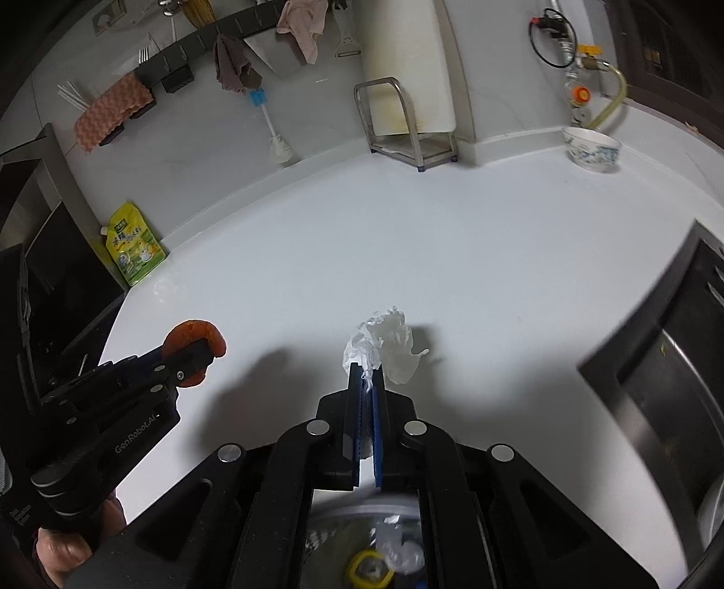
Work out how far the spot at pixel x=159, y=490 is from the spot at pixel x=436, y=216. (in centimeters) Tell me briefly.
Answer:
The spot at pixel x=159, y=490 and the spot at pixel x=436, y=216 are 40.8 cm apart.
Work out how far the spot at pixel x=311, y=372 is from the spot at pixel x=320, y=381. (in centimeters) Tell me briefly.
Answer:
The spot at pixel x=311, y=372 and the spot at pixel x=320, y=381 are 1.2 cm apart.
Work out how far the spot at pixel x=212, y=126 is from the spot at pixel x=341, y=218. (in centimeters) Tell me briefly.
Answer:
The spot at pixel x=212, y=126 and the spot at pixel x=341, y=218 are 38.3 cm apart.
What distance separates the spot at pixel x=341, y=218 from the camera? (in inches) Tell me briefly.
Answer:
Seen from the camera, the spot at pixel x=341, y=218 lies at a depth of 14.5 in.
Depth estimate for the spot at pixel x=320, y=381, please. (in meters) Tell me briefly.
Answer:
The spot at pixel x=320, y=381 appears at a camera distance of 0.200 m.
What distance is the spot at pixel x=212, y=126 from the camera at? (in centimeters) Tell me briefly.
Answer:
The spot at pixel x=212, y=126 is at a depth of 42.0 cm.
